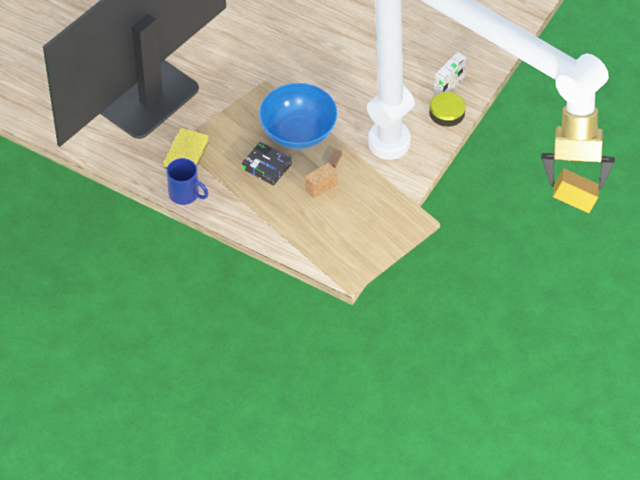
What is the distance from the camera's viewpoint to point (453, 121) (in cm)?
533.5

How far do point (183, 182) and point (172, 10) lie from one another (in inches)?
16.58

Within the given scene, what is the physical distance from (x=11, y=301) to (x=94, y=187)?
16.83 inches

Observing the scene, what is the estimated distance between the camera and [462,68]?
17.721ft

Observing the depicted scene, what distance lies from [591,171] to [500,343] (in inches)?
24.88

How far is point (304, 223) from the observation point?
204.16 inches

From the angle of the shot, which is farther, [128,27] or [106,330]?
[106,330]

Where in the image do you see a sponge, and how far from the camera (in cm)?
(187, 146), 528.2 cm

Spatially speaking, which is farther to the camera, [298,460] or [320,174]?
[298,460]

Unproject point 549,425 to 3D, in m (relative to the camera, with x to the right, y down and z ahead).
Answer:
(0.586, 0.474, 5.786)

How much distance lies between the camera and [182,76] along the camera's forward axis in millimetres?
5430

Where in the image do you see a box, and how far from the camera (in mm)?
[266, 163], 5250 mm

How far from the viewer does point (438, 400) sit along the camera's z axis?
5.83m

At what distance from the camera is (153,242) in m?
6.12

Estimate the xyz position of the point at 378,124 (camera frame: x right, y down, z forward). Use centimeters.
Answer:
(13.5, -26.6, 521.7)

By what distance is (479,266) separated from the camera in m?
6.08

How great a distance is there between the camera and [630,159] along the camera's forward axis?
20.631 feet

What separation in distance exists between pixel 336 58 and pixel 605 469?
124.6 centimetres

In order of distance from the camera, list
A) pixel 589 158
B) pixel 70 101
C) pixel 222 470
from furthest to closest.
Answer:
pixel 222 470, pixel 70 101, pixel 589 158
